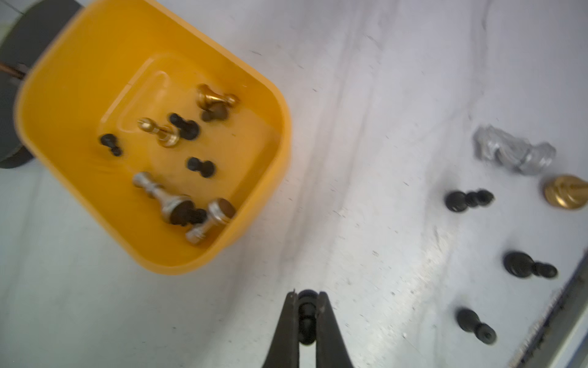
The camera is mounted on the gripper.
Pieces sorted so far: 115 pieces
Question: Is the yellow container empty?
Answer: No, it holds several pieces.

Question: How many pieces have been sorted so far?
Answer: 115 pieces have been sorted so far.

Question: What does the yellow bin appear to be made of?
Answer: The yellow bin appears to be made of plastic.

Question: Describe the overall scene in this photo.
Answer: A yellow bin holding several small black, gold and silver game pieces sits on a pale, marbled surface. More pieces lie loose on the right side, and a dark gripper reaches in from the bottom edge near another black piece. Part of a dark round object shows at the upper left.

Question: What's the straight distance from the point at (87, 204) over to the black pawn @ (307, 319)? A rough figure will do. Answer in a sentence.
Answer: They're about 19 cm apart.

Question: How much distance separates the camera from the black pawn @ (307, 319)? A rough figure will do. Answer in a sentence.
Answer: It's about 8 cm away.

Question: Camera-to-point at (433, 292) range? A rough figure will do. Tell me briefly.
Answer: Depth: 18 cm.

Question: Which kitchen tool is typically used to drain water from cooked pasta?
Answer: A colander.

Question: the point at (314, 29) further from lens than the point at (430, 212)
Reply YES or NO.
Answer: YES

